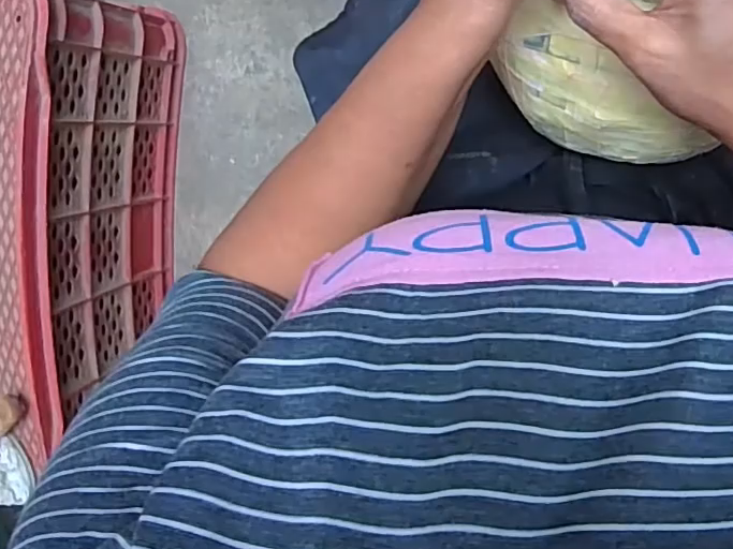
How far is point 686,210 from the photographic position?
359 millimetres

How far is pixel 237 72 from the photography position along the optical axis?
83.8 cm

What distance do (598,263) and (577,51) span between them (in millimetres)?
131

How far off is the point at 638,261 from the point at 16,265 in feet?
2.029

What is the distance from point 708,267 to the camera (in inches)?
7.81

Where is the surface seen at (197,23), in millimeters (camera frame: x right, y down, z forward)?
(-246, -328, 842)

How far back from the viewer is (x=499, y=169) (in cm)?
39.1

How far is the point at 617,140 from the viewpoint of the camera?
31.7 cm

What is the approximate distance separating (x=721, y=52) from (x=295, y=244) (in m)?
0.199

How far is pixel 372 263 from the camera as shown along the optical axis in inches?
9.15

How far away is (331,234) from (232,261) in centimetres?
5.3

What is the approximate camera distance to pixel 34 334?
641mm

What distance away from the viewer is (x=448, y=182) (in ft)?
1.303

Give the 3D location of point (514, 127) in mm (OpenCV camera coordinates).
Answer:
(88, -88, 382)

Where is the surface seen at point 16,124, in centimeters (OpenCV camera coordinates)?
(-36.3, -12.9, 59.1)

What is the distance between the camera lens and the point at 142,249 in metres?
0.838
